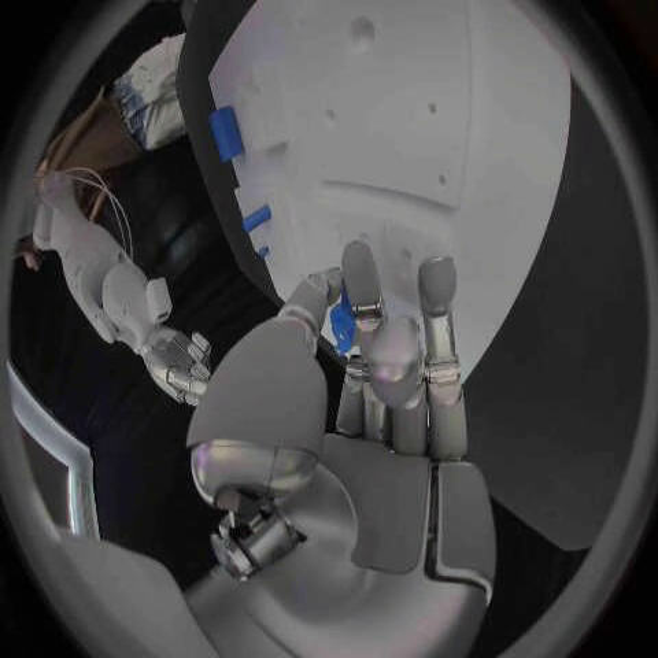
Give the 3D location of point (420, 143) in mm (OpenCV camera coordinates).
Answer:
(46, -79, 74)

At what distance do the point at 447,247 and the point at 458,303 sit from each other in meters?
0.035

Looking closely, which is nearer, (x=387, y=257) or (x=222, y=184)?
(x=387, y=257)

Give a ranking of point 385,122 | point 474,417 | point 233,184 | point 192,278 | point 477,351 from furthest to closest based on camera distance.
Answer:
1. point 192,278
2. point 233,184
3. point 474,417
4. point 477,351
5. point 385,122

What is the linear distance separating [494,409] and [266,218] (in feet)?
0.999

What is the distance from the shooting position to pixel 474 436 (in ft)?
0.586

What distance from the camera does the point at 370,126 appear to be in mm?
85

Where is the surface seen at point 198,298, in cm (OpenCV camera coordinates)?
(-108.9, -20.1, 127.3)

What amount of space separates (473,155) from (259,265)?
0.463 meters

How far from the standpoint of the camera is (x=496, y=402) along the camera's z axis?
13.0 centimetres

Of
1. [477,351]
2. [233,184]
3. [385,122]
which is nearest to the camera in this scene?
[385,122]

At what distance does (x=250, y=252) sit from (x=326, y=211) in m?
0.361

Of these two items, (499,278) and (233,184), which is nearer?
(499,278)

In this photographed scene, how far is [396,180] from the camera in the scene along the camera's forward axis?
96 millimetres

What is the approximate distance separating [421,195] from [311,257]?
151mm

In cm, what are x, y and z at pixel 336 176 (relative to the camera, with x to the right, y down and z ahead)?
(0.3, -9.2, 12.3)

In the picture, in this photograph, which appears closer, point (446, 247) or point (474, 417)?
point (446, 247)

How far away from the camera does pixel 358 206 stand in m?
0.130

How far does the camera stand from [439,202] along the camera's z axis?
0.278ft

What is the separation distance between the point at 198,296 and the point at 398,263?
63.41 inches

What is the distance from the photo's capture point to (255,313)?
1.223 metres

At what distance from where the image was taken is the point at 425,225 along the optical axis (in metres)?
0.102

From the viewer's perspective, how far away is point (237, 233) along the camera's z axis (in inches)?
17.19
